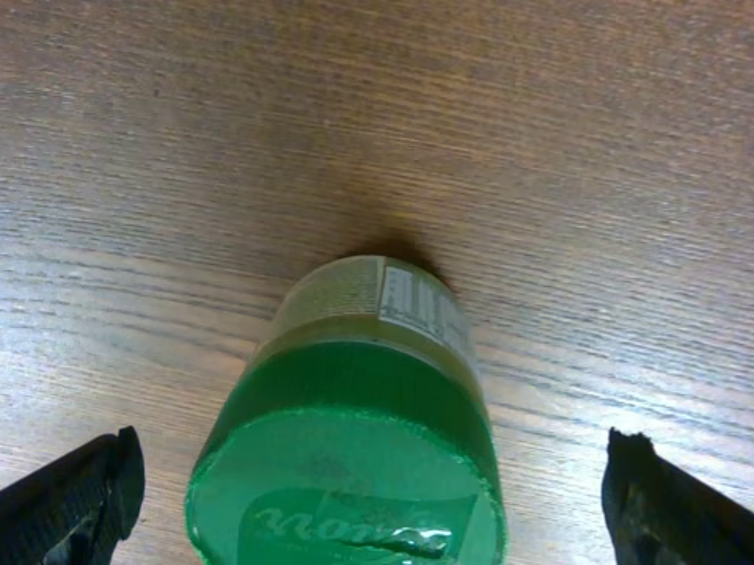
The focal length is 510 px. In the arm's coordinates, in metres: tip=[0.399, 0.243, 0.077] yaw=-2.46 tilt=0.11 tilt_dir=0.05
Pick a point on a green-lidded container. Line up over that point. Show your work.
Green-lidded container: pixel (344, 477)
Going straight down, the gripper lands at: (358, 468)
Offset right in the image: about -0.002 m
Offset up in the image: about -0.002 m
Image right, in the arm's axes = (cos(yaw), sin(yaw)) = (cos(-2.46), sin(-2.46)) = (-0.777, -0.630)
Image up, in the arm's axes = (-sin(yaw), cos(yaw)) = (0.630, -0.777)
Move = offset right * image right + offset up * image up = -0.002 * (-0.777, -0.630) + (-0.002) * (0.630, -0.777) = (0.000, 0.003) m
Goal = tip + move = (0.399, 0.243) + (0.000, 0.003) = (0.399, 0.246) m
Length of the move = sqrt(0.000^2 + 0.003^2) = 0.003 m
Lined up before the move (within 0.02 m)? 0.003 < 0.02, so yes
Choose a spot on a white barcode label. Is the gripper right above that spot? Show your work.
White barcode label: pixel (418, 306)
Going straight down, the gripper lands at: (358, 468)
Offset right in the image: about 0.011 m
Offset up in the image: about 0.014 m
Image right, in the arm's axes = (cos(yaw), sin(yaw)) = (cos(-2.46), sin(-2.46)) = (-0.777, -0.630)
Image up, in the arm's axes = (-sin(yaw), cos(yaw)) = (0.630, -0.777)
Move = offset right * image right + offset up * image up = 0.011 * (-0.777, -0.630) + 0.014 * (0.630, -0.777) = (0.000, -0.018) m
Goal = tip + move = (0.399, 0.243) + (0.000, -0.018) = (0.399, 0.225) m
Length of the move = sqrt(0.000^2 + (-0.018)^2) = 0.018 m
Lined up (within 0.02 m)? 0.018 < 0.02, so yes
